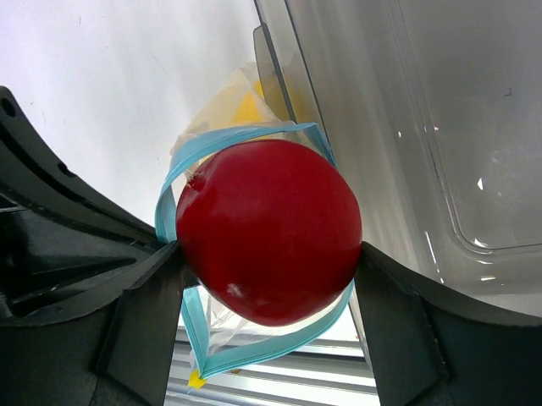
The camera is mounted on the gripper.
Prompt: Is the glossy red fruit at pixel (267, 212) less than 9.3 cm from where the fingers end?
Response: yes

